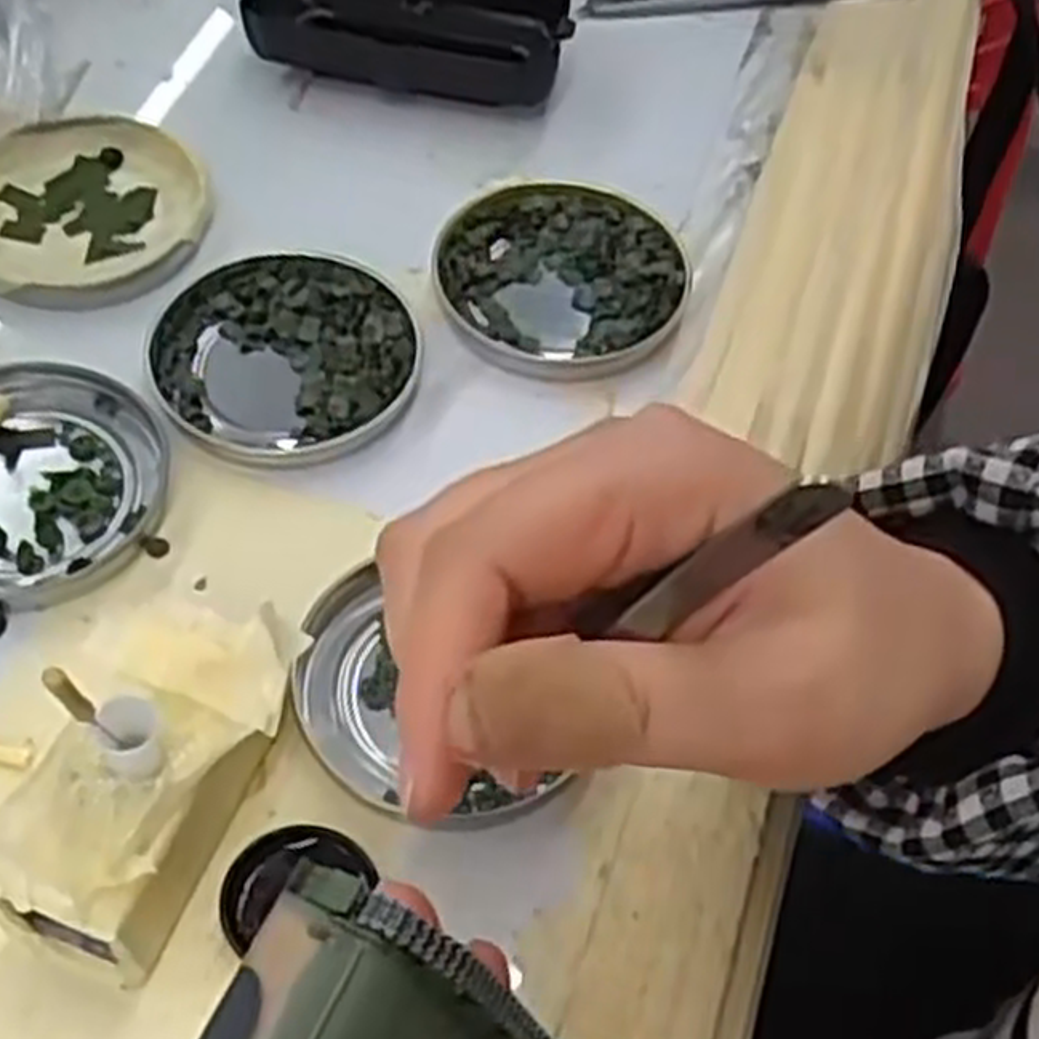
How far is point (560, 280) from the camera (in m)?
0.387
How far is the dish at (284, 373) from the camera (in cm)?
37.0
